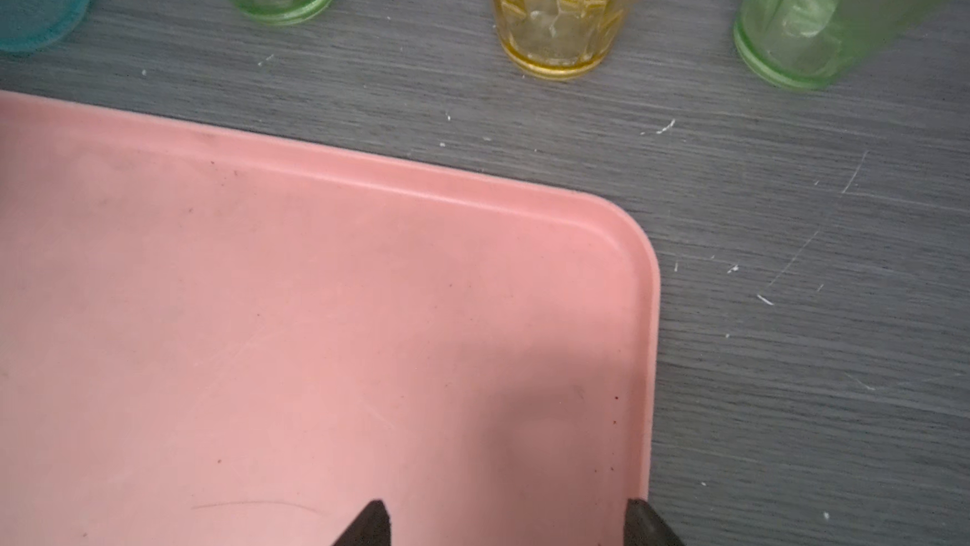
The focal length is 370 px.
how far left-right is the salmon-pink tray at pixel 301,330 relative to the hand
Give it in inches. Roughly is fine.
It comes to 3 in left.
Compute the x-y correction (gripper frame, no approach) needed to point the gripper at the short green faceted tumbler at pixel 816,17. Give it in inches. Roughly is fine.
Move 5 in right and 5 in up.
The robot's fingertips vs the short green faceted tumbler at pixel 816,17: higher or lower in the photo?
The robot's fingertips are lower in the photo.
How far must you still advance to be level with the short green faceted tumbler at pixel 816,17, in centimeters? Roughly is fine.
13 cm in the pointing direction.
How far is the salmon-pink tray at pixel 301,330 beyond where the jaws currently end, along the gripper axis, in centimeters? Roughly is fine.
Estimated 7 cm.
